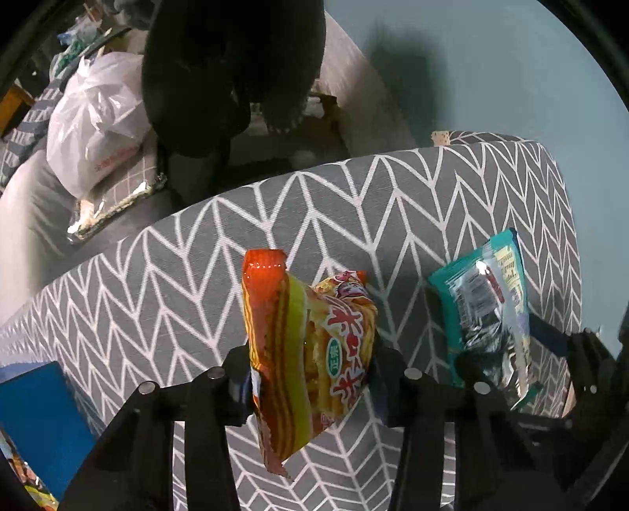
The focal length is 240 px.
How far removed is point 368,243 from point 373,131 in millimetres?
578

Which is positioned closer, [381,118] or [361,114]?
[381,118]

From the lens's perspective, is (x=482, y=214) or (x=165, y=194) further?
(x=165, y=194)

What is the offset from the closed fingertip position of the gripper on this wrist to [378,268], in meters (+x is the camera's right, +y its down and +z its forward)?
(0.036, -0.032, -0.002)

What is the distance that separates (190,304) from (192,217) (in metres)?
0.05

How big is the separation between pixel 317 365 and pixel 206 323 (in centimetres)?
7.7

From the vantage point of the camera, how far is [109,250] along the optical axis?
11.8cm

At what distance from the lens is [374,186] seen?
12.7 centimetres

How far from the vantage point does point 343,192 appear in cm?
12.5

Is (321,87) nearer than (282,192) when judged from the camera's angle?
No

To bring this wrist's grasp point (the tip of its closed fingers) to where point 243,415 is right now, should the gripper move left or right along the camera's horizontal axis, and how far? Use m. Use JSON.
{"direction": "left", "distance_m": 0.022}

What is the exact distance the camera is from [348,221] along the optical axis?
0.12 meters

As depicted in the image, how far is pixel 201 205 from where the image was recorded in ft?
0.40

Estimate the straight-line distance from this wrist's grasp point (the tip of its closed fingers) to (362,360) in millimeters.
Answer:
46

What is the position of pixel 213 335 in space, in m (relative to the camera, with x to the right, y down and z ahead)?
(-0.056, 0.040, 0.123)

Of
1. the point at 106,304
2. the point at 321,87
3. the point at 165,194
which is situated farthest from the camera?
the point at 321,87

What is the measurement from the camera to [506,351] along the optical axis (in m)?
0.13

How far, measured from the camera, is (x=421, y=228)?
0.432 feet

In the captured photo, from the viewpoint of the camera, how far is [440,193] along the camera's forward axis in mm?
136

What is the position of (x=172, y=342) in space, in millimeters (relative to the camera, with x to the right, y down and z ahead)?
(-83, 46, 121)

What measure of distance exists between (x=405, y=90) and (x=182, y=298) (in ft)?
1.68

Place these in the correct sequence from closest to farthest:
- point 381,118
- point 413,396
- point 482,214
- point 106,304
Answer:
1. point 413,396
2. point 106,304
3. point 482,214
4. point 381,118

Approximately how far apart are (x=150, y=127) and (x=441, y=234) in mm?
424

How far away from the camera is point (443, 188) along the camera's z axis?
0.448 ft

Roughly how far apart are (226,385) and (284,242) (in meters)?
0.08

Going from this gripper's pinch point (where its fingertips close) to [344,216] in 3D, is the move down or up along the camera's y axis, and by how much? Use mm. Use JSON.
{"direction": "up", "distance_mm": 60}

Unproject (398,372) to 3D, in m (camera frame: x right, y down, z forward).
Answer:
(0.032, 0.040, 0.080)
